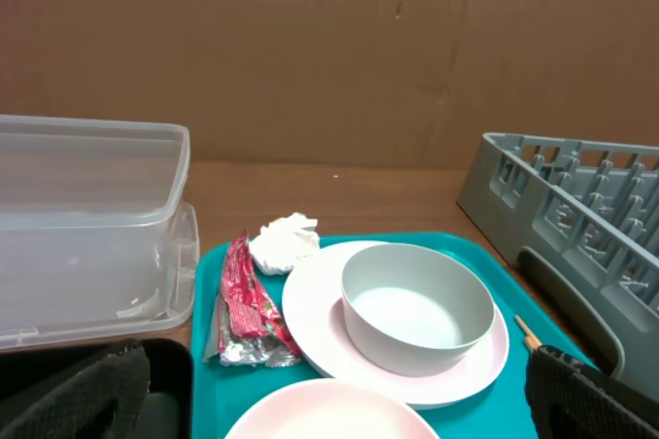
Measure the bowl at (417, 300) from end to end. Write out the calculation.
Real span ≈ 11.4 cm
Opposite edges: (344, 310), (493, 310)
Span in pixels = 493 - 344 = 149 px
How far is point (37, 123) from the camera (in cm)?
36.0
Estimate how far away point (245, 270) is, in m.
0.338
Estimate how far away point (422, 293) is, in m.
0.363
